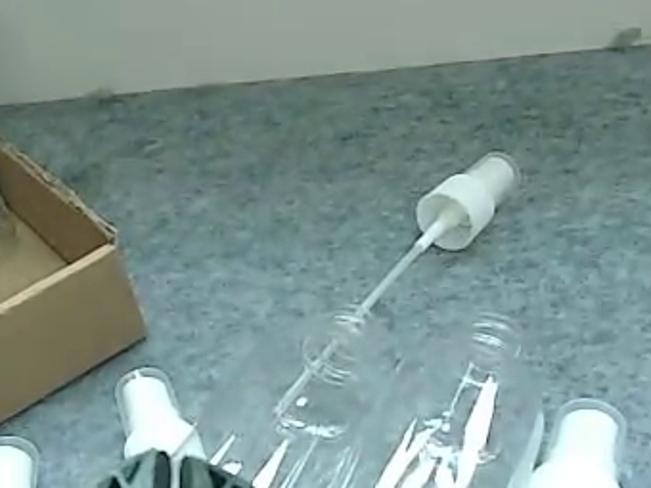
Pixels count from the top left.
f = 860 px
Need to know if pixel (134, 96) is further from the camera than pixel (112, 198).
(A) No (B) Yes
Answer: (B)
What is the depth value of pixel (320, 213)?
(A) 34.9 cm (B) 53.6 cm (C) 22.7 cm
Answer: (A)
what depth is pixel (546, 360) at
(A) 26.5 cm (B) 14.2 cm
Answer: (A)
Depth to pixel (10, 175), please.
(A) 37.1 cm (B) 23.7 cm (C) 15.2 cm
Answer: (A)
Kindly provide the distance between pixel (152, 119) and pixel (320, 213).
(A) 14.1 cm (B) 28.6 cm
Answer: (A)
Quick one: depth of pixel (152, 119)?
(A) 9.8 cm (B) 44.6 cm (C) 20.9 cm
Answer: (B)
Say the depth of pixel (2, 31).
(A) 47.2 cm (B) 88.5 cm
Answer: (A)
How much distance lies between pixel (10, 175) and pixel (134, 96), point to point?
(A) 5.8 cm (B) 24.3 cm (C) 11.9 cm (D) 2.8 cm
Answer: (C)
